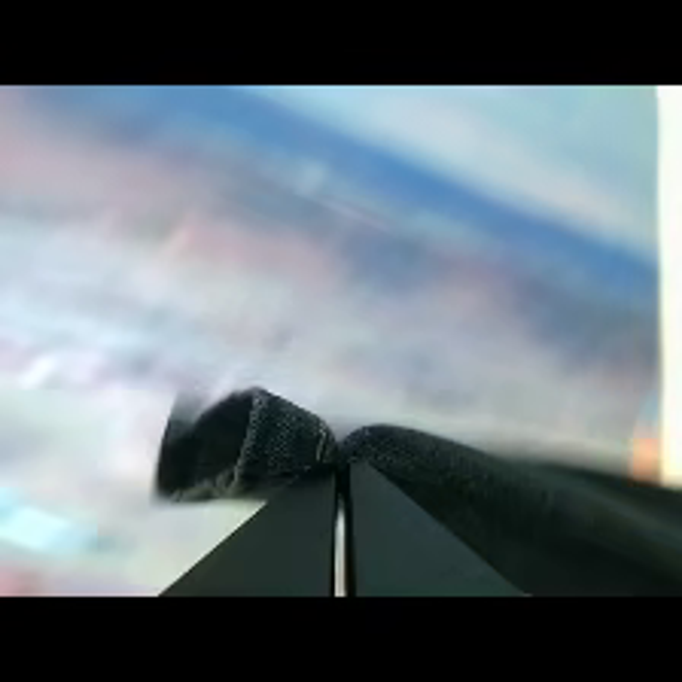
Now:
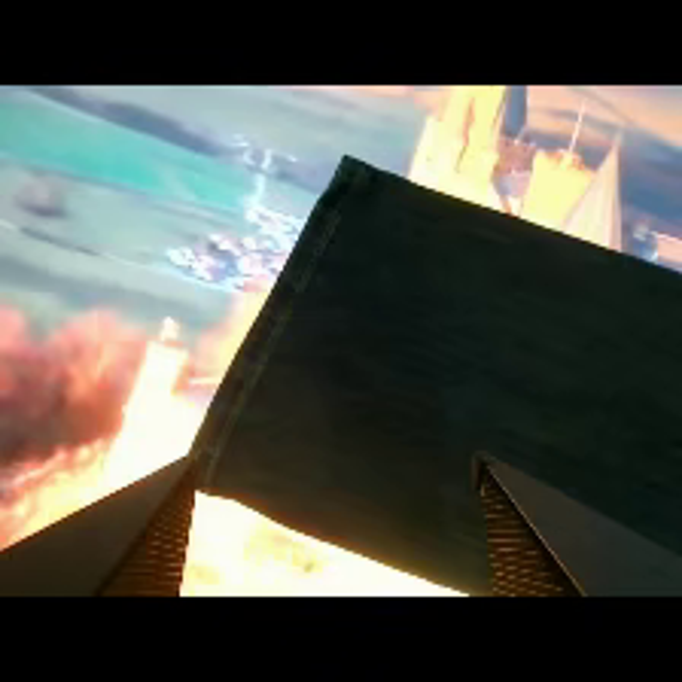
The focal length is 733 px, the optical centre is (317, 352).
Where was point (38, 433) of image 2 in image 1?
out of view
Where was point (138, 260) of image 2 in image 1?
out of view
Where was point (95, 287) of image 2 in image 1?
out of view
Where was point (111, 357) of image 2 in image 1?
out of view
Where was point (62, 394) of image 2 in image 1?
out of view
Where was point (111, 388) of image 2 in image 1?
out of view
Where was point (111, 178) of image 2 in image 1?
out of view
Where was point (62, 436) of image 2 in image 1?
out of view
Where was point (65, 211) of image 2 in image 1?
out of view
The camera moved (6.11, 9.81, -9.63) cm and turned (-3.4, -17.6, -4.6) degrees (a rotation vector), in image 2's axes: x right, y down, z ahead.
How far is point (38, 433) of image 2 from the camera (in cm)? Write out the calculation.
Same point in image 1: out of view, so can't triangulate
Depth ≈ 43.8 cm
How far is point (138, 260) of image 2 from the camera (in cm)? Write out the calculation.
Same point in image 1: out of view, so can't triangulate
Depth ≈ 46.4 cm
